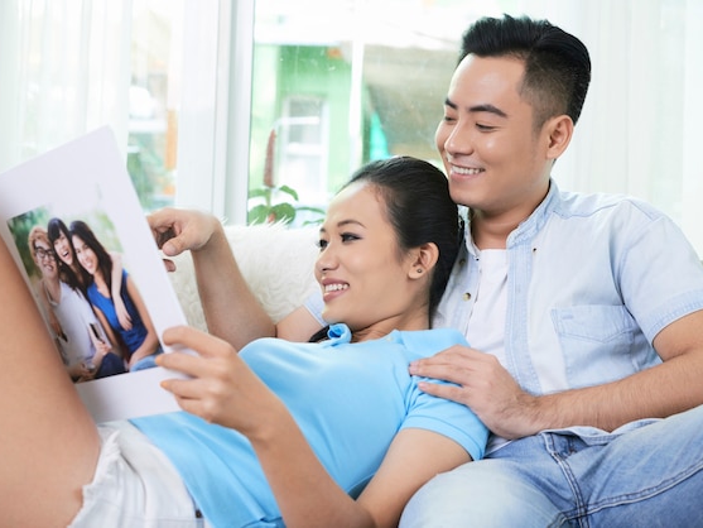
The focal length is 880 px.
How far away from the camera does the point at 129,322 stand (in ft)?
3.53

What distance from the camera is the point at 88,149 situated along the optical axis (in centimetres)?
104

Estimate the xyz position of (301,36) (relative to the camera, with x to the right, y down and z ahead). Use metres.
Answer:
(-0.20, -0.92, 3.56)

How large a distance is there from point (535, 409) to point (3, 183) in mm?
911

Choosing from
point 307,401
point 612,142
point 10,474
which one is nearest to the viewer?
point 10,474

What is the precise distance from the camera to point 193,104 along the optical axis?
134 inches

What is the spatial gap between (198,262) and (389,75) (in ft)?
6.33

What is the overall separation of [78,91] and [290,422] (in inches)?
94.0

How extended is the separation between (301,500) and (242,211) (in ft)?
8.22

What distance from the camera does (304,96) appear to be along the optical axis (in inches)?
141

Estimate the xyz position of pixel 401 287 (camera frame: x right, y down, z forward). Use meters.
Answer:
(0.10, 0.04, 1.68)

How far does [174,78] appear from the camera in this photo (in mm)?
3478

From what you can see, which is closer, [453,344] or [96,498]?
[96,498]

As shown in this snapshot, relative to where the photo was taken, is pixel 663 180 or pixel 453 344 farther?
pixel 663 180

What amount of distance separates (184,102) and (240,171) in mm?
340

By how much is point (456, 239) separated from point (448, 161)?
164mm

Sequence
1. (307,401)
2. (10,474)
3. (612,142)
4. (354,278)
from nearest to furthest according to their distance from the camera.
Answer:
(10,474), (307,401), (354,278), (612,142)

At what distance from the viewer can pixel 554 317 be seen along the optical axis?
1657 millimetres

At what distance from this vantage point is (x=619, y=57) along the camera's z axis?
309 cm

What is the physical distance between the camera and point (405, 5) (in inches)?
138

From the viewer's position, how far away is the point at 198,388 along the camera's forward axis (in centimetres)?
99

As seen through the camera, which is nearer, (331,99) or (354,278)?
(354,278)

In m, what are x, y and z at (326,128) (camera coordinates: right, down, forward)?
(-0.10, -0.55, 3.59)
